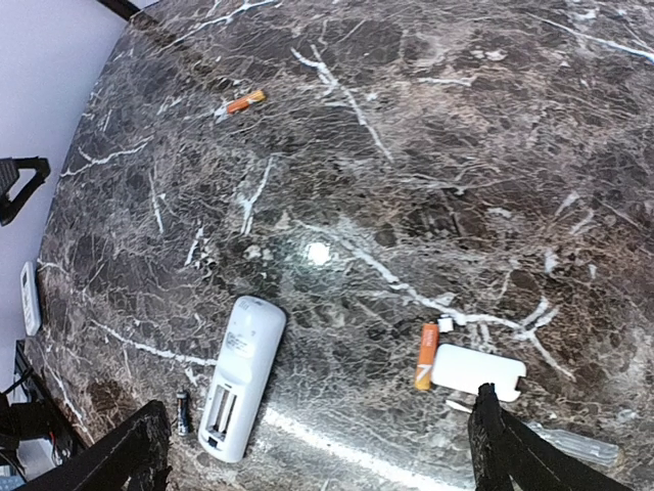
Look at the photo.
- gripper tip distance to the open-backed white plastic remote seen at (x=242, y=378): 0.17 m
- vertical error from the gripper's centerline to the small orange cylindrical battery seen at (x=245, y=101), wrist view: up 0.08 m
- lateral gap from the gripper to the small orange cylindrical battery seen at (x=245, y=101): left 0.07 m
